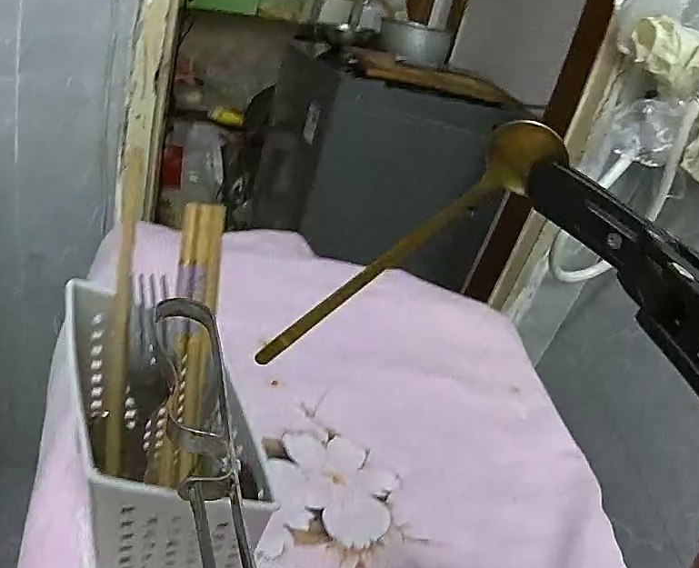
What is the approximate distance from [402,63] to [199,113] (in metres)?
0.930

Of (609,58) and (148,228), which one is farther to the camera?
(609,58)

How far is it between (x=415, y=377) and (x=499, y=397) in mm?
96

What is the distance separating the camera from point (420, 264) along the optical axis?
1435mm

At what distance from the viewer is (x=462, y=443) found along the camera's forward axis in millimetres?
471

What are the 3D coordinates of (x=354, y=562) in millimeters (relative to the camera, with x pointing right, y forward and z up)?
(7, 337, -181)

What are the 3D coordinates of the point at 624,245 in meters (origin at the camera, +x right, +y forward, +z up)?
(0.083, 0.156, 0.017)

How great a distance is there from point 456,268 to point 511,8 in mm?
804

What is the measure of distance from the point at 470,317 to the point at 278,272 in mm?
230

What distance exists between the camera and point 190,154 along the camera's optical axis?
167.0cm

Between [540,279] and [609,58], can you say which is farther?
[540,279]

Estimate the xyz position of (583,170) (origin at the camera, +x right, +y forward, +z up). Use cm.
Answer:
(41.0, 91.7, 22.0)

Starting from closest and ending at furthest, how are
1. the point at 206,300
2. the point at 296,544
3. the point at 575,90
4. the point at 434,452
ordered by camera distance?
the point at 206,300
the point at 296,544
the point at 434,452
the point at 575,90

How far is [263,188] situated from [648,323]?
5.210 ft

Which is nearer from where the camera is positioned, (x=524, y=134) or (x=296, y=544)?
(x=524, y=134)

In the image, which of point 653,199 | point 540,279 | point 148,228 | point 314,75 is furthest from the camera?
point 314,75

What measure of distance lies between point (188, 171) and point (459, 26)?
3.375 ft

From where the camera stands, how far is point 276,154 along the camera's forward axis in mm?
1525

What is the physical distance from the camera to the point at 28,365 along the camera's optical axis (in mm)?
913

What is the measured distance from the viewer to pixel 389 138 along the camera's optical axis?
48.30 inches

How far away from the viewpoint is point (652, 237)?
0.153 m

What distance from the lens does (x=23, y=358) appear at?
90.3 centimetres

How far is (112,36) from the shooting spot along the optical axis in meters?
0.673
